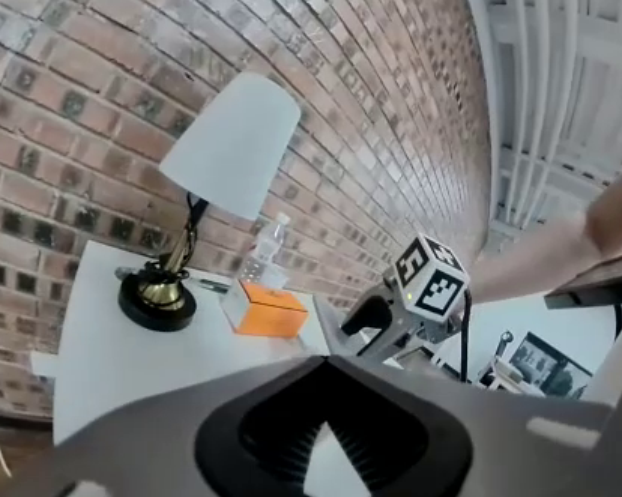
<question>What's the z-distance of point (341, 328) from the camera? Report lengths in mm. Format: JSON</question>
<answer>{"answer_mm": 362}</answer>
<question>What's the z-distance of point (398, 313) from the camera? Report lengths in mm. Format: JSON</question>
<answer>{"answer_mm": 278}</answer>
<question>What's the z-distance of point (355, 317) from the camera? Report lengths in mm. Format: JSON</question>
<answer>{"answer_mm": 348}</answer>
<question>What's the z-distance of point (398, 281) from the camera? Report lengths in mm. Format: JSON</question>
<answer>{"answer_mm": 274}</answer>
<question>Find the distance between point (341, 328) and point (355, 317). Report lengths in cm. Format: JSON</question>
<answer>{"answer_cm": 3.3}</answer>
